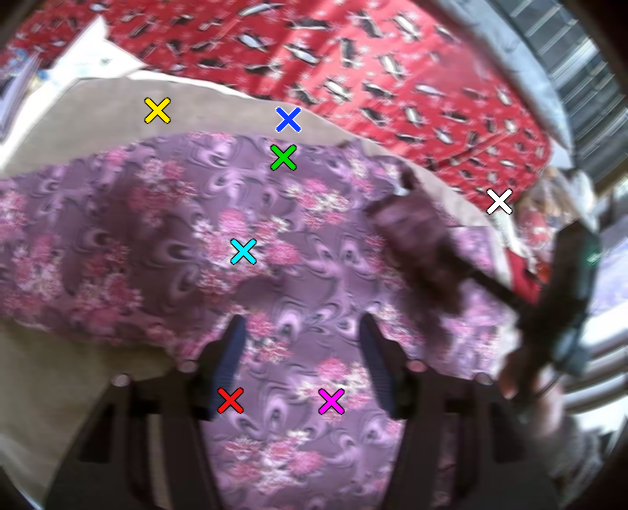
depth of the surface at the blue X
Close to 26.0 cm.
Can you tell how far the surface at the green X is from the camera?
Maybe 22.3 cm.
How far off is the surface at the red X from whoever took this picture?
Looks like 13.2 cm.
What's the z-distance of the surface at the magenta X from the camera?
Somewhere near 16.3 cm.
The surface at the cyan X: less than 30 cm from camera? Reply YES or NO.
YES
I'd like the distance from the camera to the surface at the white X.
It's about 50.0 cm away.
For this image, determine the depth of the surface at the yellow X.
It's about 18.9 cm away.
